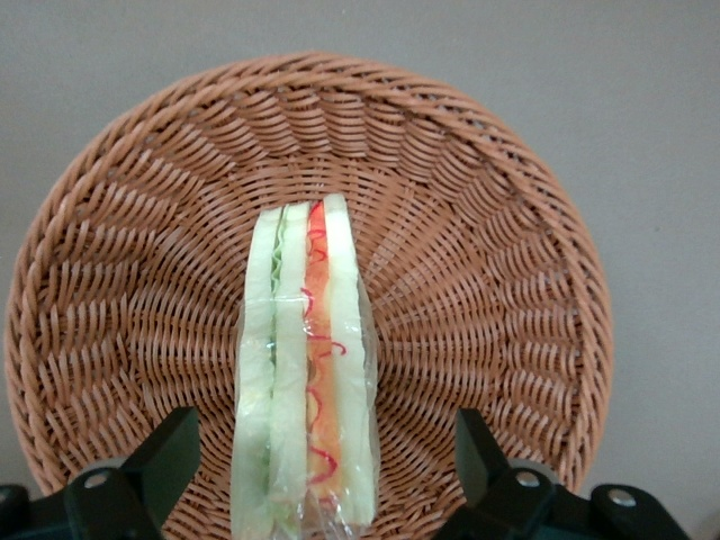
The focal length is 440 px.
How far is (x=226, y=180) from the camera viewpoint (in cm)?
24.1

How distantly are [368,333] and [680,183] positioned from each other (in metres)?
0.222

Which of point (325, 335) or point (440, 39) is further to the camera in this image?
point (440, 39)

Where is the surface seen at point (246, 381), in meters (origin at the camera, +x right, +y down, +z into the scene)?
(-0.043, 0.039, 0.160)

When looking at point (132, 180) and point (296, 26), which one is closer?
point (132, 180)

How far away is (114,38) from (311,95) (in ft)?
0.441

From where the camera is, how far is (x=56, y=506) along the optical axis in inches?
3.97

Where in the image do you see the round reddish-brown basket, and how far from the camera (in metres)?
(494, 282), 0.249 metres

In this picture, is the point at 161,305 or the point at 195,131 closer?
the point at 195,131

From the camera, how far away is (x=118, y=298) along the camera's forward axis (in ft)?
0.797

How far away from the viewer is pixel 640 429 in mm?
277

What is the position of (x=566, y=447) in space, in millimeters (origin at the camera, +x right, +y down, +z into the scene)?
(101, 85, 215)

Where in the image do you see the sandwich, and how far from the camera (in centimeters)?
(306, 371), 15.8 centimeters

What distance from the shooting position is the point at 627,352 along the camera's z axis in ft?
0.892

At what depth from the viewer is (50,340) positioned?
0.705ft

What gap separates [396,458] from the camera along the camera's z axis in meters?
0.259

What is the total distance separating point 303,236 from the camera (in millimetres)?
183

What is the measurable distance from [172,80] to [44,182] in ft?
0.316

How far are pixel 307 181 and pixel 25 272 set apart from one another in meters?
0.143
